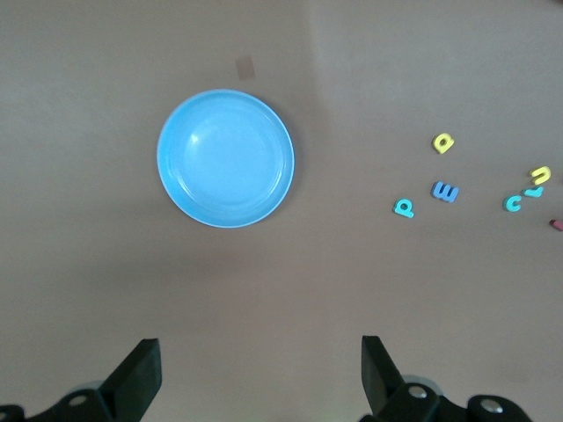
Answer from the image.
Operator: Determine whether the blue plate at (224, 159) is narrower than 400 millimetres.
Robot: Yes
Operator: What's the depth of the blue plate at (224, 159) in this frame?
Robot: Roughly 510 millimetres
